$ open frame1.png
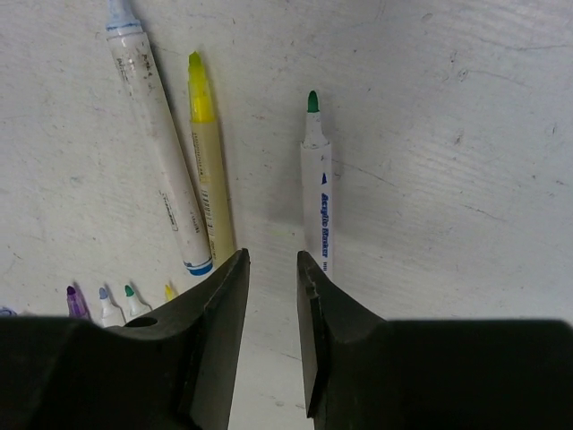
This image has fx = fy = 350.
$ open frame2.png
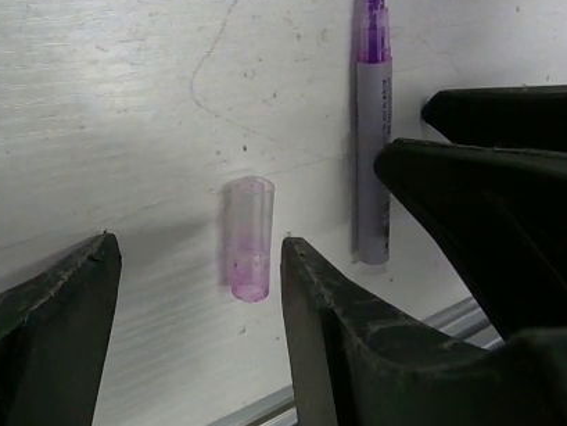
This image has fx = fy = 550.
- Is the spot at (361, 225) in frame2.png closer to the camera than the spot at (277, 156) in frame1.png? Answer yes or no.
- no
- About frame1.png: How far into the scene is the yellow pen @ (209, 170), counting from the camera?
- 0.155 meters
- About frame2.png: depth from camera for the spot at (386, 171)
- 0.173 meters
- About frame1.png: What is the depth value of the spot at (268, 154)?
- 0.152 meters
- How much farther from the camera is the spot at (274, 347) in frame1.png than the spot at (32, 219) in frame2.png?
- 0.088 meters
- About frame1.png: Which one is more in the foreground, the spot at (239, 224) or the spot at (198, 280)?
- the spot at (239, 224)
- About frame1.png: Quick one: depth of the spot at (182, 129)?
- 0.156 meters
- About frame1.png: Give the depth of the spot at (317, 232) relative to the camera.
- 0.165 meters
